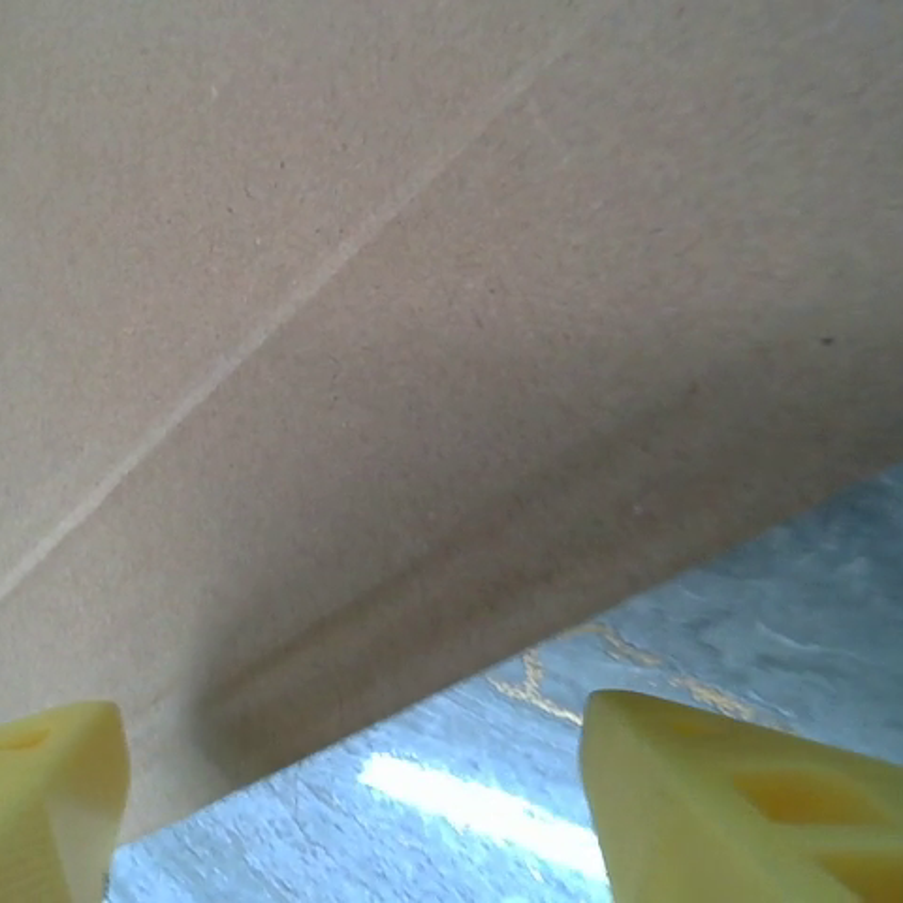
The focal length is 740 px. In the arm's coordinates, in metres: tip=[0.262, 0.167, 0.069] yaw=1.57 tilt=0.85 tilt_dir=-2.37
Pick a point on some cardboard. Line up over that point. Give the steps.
Cardboard: at (286, 356)
Going straight down, the gripper lands at: (353, 730)
Error right in the picture ≈ -0.008 m
Error up in the picture ≈ 0.050 m
Picture right, in the arm's axes = (cos(yaw), sin(yaw)) = (cos(1.57), sin(1.57)) = (0.001, 1.000)
Picture up, in the arm's axes = (-sin(yaw), cos(yaw)) = (-1.000, 0.001)
Move = error right × picture right + error up × picture up = -0.008 × (0.001, 1.000) + 0.050 × (-1.000, 0.001) = (-0.050, -0.008) m
New position = tip + move = (0.262, 0.167) + (-0.050, -0.008) = (0.212, 0.159) m
Distance to move = √((-0.050)² + (-0.008)²) = 0.051 m
Lined up already (within 0.02 m)? 0.051 ≥ 0.02, so no
